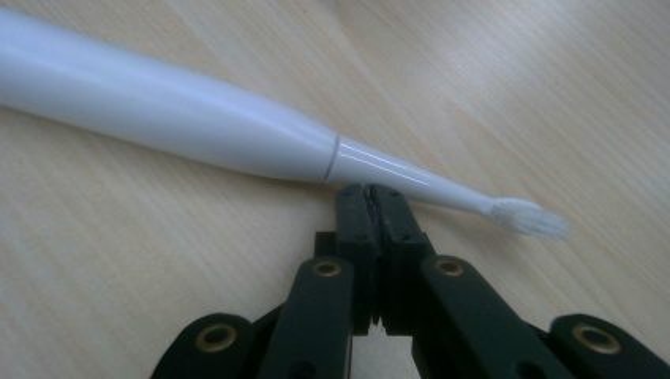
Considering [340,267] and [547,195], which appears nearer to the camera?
[340,267]

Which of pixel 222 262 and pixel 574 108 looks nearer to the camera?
pixel 222 262

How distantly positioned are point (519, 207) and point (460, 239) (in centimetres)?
2.3

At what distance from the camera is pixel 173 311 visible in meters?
0.096

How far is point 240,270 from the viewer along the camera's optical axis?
4.11 inches

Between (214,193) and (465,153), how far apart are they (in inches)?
3.96

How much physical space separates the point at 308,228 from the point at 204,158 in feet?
0.131

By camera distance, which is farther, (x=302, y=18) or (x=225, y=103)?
(x=302, y=18)

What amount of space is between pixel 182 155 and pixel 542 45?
7.54 inches

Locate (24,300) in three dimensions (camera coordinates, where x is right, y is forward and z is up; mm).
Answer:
(-80, 88, -28)

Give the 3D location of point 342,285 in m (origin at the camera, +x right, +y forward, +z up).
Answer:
(0.002, 0.066, -0.018)

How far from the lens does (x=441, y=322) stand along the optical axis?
60 millimetres

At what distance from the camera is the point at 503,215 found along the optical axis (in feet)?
0.404

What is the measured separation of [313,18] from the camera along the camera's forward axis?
0.148m

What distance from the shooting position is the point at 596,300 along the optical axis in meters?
0.135

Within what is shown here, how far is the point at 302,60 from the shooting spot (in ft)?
0.453

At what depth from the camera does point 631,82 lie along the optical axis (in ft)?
0.641

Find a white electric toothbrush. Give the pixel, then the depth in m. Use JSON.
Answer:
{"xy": [196, 119], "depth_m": 0.101}
